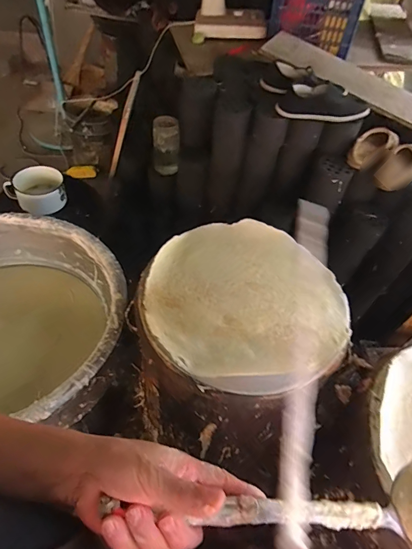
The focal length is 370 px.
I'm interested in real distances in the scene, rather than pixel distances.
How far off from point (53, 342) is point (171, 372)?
1.700 feet

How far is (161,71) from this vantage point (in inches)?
64.44

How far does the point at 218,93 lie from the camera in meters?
1.069

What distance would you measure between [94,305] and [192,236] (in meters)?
0.407

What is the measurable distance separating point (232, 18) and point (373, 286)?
1183mm

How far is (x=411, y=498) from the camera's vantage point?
363 mm

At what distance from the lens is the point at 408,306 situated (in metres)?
1.300

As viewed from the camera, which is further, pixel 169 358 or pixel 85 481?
pixel 169 358

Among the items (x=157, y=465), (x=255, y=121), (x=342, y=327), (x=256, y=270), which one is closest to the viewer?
(x=157, y=465)

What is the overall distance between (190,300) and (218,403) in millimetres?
181

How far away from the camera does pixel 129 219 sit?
1366 millimetres

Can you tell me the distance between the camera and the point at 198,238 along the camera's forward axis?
2.496ft

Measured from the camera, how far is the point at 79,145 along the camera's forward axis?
6.633ft

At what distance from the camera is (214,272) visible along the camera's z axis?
2.331ft

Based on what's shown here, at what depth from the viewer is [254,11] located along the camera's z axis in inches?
60.39

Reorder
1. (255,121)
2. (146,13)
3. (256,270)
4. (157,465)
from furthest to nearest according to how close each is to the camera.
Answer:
(146,13) > (255,121) > (256,270) > (157,465)

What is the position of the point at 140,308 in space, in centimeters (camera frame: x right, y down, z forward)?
(-11.4, 6.0, 64.8)

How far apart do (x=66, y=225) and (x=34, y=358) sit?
0.351m

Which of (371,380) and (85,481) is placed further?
(371,380)

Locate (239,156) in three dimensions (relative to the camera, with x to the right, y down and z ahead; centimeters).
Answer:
(10.1, -35.7, 112.8)

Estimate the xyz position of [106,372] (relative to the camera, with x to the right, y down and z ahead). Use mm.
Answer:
(-239, 235, 898)

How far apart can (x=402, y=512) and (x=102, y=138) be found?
6.918 feet

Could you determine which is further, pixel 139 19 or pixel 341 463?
pixel 139 19
